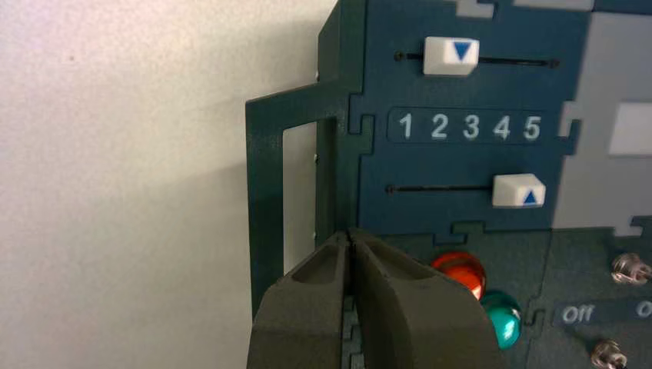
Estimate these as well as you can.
Point to the box, then give the depth in m.
Answer:
(369, 46), 0.133 m
